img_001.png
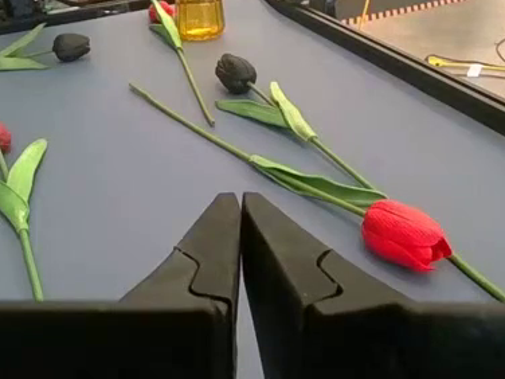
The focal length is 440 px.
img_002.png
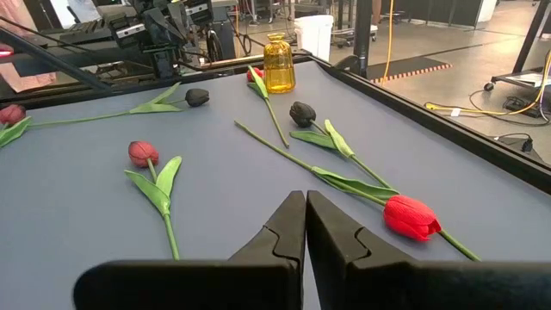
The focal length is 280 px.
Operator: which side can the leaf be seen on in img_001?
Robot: left
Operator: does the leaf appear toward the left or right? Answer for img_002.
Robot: left
